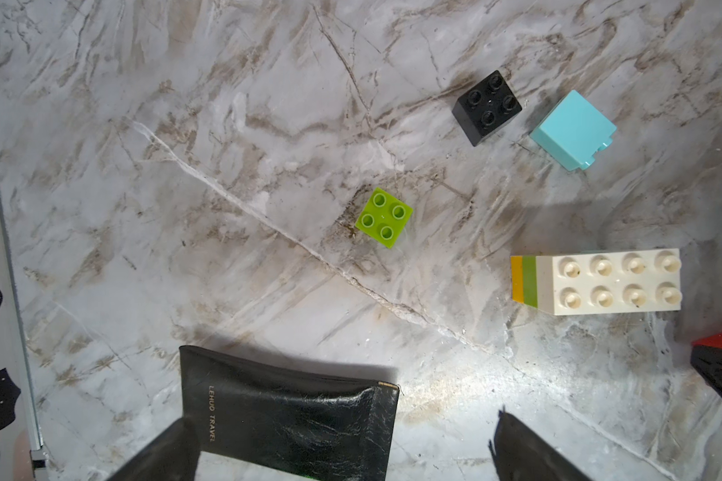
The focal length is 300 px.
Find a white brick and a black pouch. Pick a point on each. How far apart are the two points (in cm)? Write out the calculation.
White brick: pixel (611, 281), depth ≈ 16.5 cm
Black pouch: pixel (288, 427), depth ≈ 23.2 cm
Offset across the image ≈ 22.2 cm
Depth offset = 23.2 - 16.5 = 6.7 cm
Straight-line distance = √(offset across the image² + depth offset²) = √(22.2² + 6.7²) = 23.2 cm
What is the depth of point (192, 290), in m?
0.260
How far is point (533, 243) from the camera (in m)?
0.223
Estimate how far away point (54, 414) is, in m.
0.282
